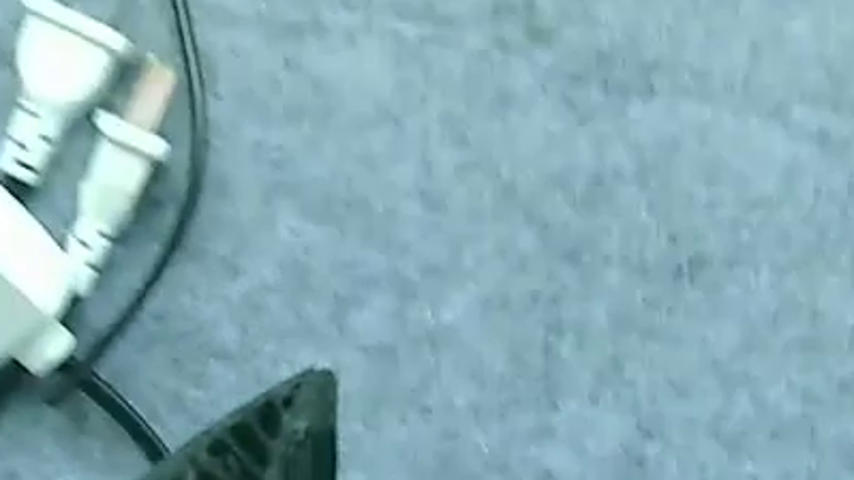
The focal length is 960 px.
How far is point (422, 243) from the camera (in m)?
0.232
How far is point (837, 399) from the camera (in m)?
0.241
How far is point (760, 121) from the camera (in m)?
0.245
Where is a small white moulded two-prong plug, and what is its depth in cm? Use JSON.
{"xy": [131, 146], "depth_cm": 20.9}
